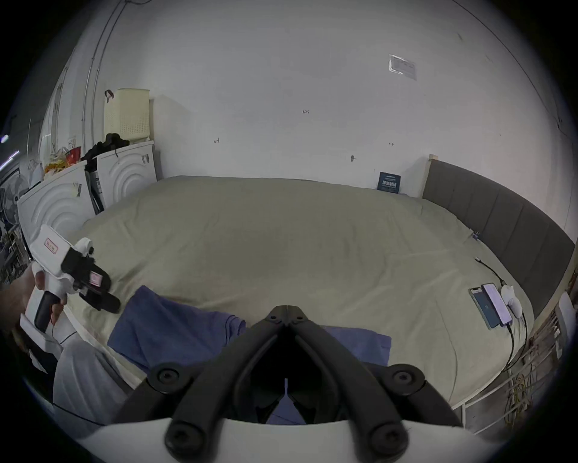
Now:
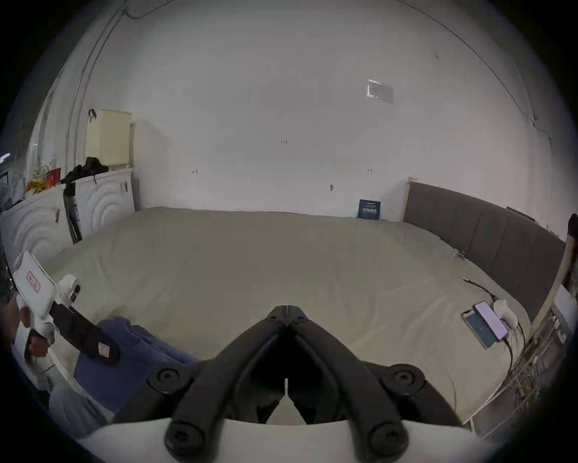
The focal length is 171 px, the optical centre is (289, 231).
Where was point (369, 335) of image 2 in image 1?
[379, 291]
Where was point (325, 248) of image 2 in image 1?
[343, 212]
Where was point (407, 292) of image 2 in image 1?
[419, 259]
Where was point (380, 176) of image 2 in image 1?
[401, 150]
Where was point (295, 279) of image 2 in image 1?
[313, 236]
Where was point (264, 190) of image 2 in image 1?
[285, 158]
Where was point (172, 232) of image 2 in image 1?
[195, 196]
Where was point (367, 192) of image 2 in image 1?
[387, 165]
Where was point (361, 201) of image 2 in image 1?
[381, 173]
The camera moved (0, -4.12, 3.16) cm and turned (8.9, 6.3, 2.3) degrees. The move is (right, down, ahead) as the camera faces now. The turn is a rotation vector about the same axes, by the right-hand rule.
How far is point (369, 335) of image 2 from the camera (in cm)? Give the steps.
In image 1: (379, 291)
Lens distortion: too large to triangulate
Estimated depth ≈ 27.7 cm
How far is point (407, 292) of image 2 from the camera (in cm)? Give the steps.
In image 1: (419, 259)
Lens distortion: too large to triangulate
Estimated depth ≈ 38.5 cm
